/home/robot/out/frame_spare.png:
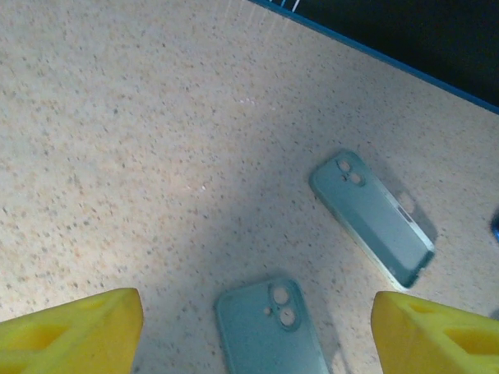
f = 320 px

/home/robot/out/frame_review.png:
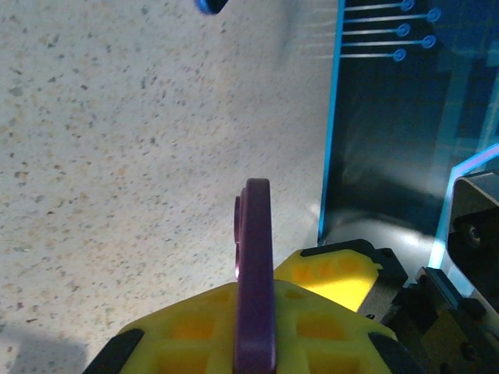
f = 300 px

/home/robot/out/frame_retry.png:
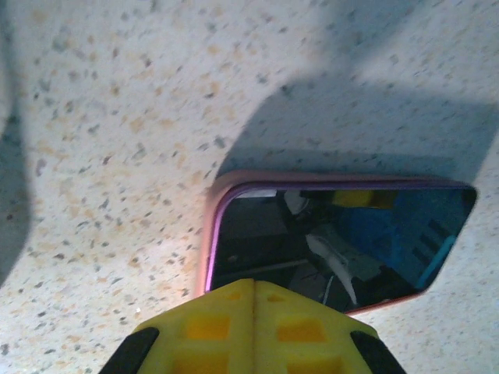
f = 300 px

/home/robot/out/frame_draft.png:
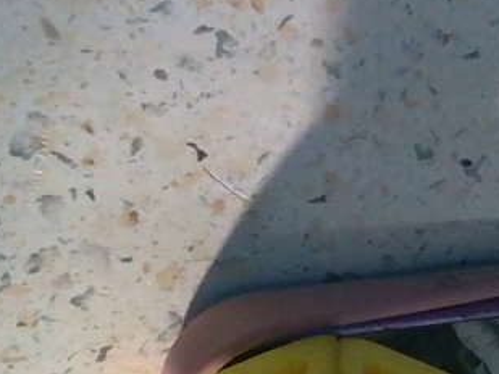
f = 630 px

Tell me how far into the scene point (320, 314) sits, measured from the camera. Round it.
9 centimeters.

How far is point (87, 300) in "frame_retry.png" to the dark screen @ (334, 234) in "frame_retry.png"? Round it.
10 centimeters.

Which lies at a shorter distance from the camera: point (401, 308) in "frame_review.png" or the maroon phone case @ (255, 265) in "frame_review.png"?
The maroon phone case @ (255, 265) in "frame_review.png".

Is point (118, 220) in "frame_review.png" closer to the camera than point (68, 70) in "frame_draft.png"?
Nope.

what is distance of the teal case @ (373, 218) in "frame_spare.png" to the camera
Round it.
34 centimeters.

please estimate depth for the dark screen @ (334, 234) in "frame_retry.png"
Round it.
13 centimeters.

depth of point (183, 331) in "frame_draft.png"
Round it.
10 centimeters.

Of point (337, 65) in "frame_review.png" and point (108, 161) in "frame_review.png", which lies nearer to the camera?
Point (108, 161) in "frame_review.png".

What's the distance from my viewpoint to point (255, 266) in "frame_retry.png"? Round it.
12 centimeters.

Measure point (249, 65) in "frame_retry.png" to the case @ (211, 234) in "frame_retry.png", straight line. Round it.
6 centimeters.

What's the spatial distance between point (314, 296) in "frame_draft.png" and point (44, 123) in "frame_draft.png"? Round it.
5 centimeters.

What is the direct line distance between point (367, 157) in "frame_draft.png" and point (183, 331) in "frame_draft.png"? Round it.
4 centimeters.

